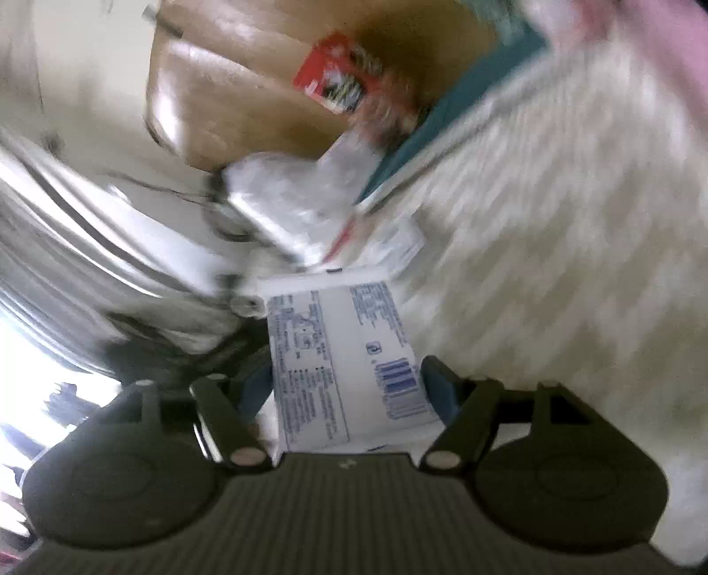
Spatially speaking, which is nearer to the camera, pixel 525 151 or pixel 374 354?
pixel 374 354

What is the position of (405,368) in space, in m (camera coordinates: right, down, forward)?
(0.023, 0.035, 0.121)

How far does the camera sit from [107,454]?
45 millimetres

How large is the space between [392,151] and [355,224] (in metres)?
0.173

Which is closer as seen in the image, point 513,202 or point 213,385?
point 213,385

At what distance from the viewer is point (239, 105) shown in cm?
60.1

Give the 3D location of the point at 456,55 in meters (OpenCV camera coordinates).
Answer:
(0.170, -0.343, 0.401)

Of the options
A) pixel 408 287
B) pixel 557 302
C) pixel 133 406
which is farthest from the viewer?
pixel 408 287

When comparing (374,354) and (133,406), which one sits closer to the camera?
(133,406)

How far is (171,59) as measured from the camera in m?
0.514

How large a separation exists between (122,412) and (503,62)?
0.396 meters

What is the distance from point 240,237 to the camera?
0.689 meters

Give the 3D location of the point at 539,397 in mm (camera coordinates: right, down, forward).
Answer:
(51, 32, 72)

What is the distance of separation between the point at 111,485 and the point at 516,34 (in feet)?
1.562

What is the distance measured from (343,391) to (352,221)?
0.787 ft

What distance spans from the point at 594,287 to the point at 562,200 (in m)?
0.050

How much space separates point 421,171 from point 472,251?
155 millimetres

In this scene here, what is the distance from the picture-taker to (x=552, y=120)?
0.151m

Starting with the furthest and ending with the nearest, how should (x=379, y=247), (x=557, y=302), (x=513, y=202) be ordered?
(x=379, y=247) → (x=513, y=202) → (x=557, y=302)

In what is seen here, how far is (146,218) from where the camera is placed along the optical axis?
0.828 metres

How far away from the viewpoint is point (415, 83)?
1.467ft

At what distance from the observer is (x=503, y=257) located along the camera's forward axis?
0.483 ft

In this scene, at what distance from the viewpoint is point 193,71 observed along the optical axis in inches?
21.21
